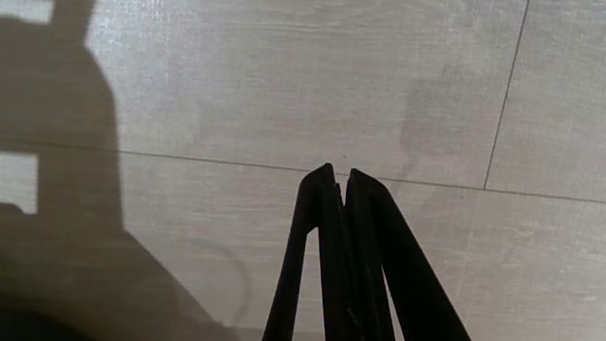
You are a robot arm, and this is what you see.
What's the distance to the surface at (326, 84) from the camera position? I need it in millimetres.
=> 419
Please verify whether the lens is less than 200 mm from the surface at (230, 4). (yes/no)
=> No.
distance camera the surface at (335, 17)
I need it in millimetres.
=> 406
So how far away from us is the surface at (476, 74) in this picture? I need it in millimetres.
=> 415
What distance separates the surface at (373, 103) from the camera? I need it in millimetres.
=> 422
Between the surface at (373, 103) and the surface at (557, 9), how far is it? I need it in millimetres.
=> 150
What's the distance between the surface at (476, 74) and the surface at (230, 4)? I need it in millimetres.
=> 193
